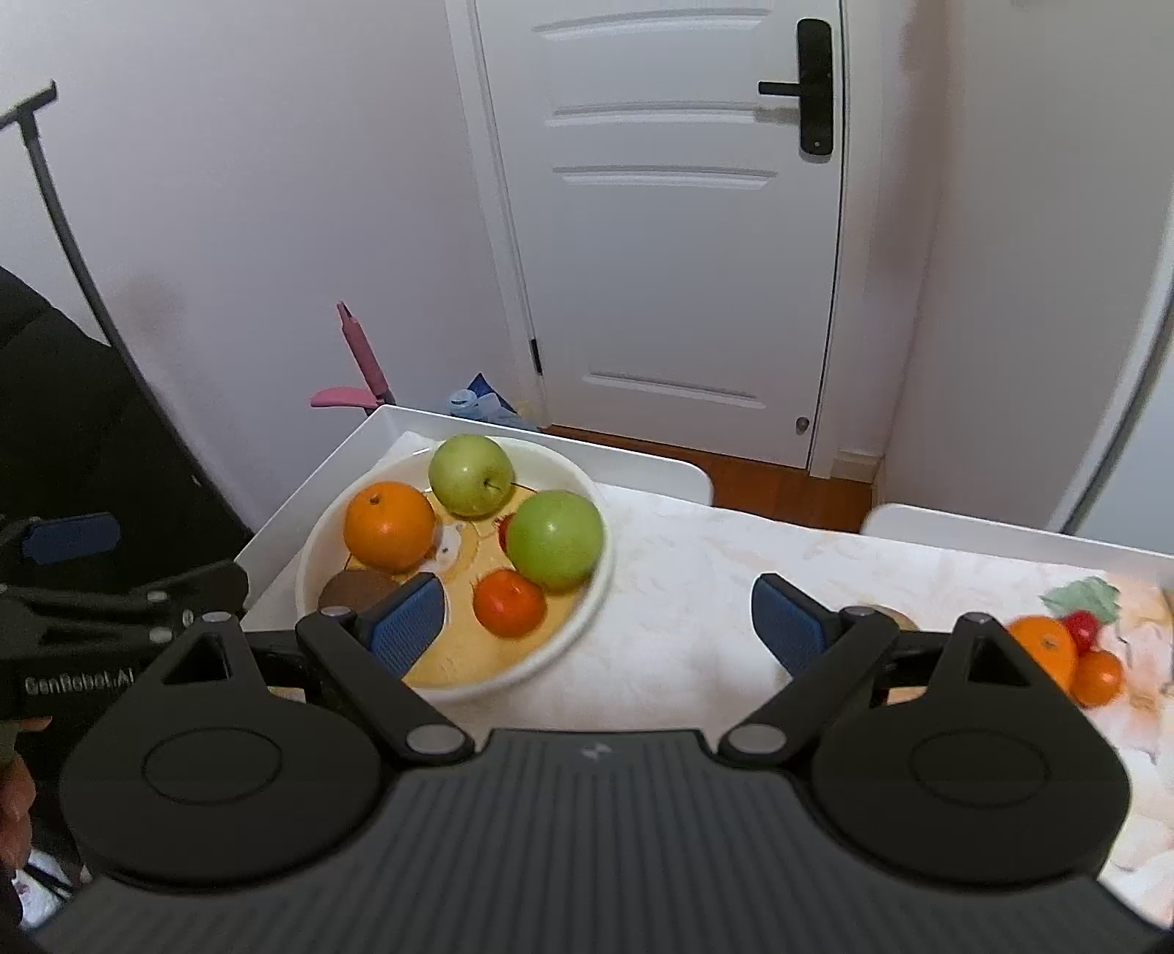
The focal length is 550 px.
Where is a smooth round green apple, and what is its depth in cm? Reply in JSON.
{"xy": [556, 528], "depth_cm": 28.5}
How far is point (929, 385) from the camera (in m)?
0.874
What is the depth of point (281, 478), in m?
0.869
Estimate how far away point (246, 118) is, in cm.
61.4
